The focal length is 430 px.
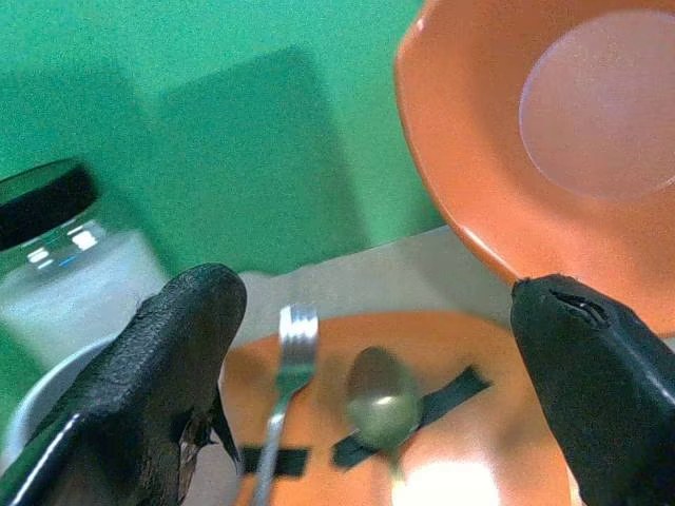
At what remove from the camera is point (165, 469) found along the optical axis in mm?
65

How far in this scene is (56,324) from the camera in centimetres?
25.1

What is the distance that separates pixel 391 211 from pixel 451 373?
15.2 centimetres

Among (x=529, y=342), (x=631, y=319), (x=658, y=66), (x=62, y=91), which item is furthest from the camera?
(x=62, y=91)

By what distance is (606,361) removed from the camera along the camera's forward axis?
6.7 cm

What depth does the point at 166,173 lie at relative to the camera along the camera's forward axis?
311 mm

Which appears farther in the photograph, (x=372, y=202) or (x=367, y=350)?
(x=372, y=202)

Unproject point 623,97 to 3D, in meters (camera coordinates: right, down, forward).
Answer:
(0.140, -0.077, 0.210)

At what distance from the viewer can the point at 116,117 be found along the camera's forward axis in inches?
11.35

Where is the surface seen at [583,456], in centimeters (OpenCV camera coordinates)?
(4.2, 3.5, 7.3)

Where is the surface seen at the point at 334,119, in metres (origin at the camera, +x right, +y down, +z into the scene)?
(-0.005, -0.095, 0.306)

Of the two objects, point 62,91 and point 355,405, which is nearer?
point 355,405

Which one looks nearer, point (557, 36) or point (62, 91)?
point (557, 36)

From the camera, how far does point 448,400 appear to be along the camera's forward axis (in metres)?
0.22

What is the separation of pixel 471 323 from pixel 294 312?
12.7cm

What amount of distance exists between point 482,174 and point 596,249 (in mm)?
66

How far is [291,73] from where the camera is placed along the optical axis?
28.7 centimetres

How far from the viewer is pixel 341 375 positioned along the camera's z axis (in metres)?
0.26

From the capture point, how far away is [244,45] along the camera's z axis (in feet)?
0.91

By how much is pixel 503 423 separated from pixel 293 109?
23.4cm

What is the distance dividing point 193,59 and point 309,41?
77 millimetres

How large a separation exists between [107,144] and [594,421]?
323 millimetres

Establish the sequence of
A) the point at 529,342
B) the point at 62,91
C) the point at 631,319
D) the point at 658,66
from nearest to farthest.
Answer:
1. the point at 631,319
2. the point at 529,342
3. the point at 658,66
4. the point at 62,91
